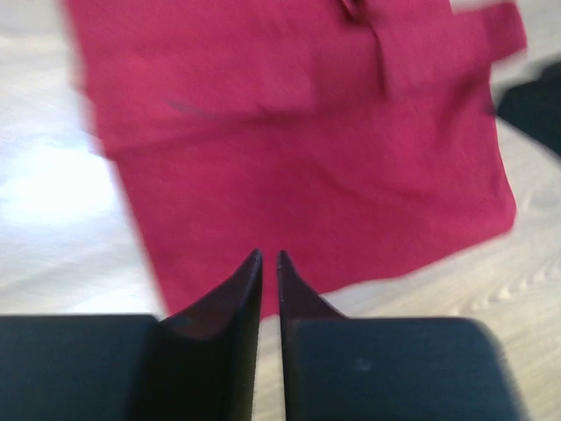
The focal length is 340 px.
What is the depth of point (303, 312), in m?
0.082
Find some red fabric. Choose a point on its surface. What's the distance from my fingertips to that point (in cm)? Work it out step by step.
Where the fingertips would meet: at (268, 258), depth ~ 14.9 cm
Red fabric: at (272, 126), depth ~ 21.6 cm
Ahead = object depth - fingertip depth = 21.6 - 14.9 = 6.7 cm
Right of the fingertips ~ 0.0 cm
Down from the fingertips ~ -7.4 cm
Total distance = sqrt(ahead**2 + right**2 + down**2) = sqrt(6.7**2 + 0.0**2 + (-7.4)**2) = 10.0 cm
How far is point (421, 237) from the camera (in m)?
0.262
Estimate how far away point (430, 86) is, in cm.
22.9
